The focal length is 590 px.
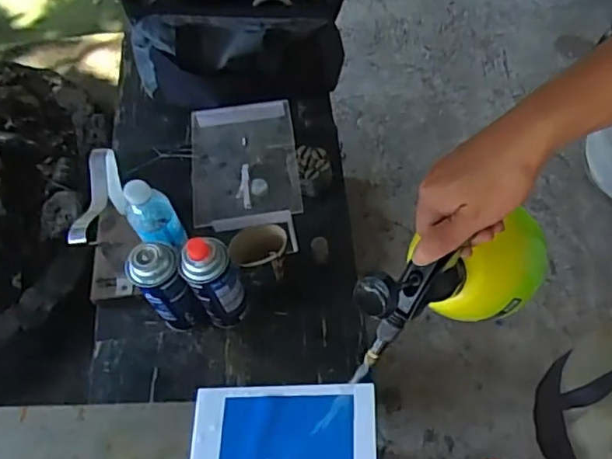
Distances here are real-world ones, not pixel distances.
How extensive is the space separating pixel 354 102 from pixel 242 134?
0.970 meters

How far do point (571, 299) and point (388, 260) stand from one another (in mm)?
486

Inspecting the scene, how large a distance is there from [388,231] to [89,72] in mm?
1197

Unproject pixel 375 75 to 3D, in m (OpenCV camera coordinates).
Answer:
(0.232, -0.504, 1.929)

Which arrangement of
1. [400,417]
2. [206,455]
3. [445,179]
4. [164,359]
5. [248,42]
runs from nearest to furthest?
[445,179]
[206,455]
[164,359]
[248,42]
[400,417]

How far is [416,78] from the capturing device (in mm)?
1907

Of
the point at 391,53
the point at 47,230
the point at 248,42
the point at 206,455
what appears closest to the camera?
the point at 206,455

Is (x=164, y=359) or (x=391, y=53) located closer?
(x=164, y=359)

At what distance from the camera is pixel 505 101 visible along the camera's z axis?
1.795 metres

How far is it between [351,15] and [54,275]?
1.314 meters

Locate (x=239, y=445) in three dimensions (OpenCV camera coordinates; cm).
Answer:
(-7.1, 23.4, 63.6)

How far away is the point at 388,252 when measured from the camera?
1604 mm

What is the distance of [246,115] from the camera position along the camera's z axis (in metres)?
0.977

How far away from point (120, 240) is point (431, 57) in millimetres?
1343

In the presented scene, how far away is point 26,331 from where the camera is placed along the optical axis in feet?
4.738

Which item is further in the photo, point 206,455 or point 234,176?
point 234,176

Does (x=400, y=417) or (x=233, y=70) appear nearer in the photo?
(x=233, y=70)

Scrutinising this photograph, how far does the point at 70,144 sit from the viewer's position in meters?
1.694

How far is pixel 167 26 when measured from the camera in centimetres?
101.9

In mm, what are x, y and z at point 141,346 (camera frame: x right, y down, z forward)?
(-246, 177, 900)

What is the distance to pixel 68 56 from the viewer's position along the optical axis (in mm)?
2083

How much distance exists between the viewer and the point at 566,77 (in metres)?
0.414

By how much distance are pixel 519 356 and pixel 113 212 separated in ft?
3.235
